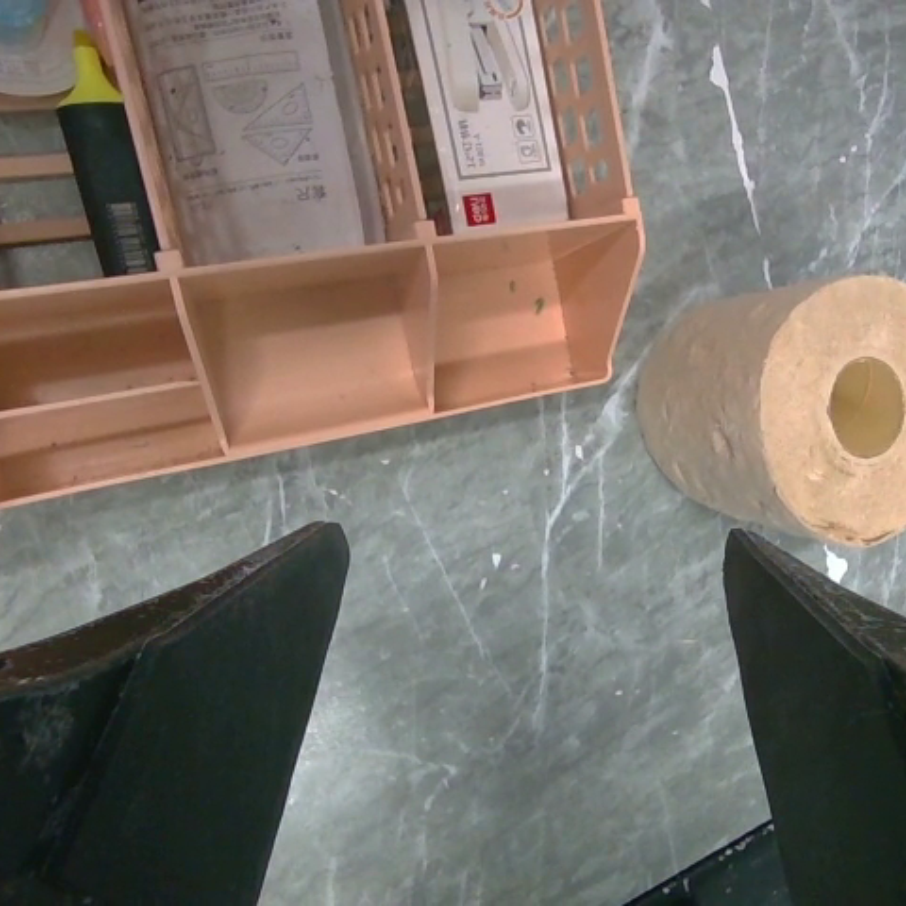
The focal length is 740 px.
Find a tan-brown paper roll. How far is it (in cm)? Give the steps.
Location: (803, 406)
Edges: (802, 284), (802, 533)
Apparent size = 533 − 284 = 249 px
Physical size ≈ 10.1 cm
Depth = focal length × physical size / apparent size = 740 × 10.1 / 249 = 30.0 cm
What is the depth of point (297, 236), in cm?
29.7
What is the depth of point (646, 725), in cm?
40.0
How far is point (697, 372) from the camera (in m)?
0.327
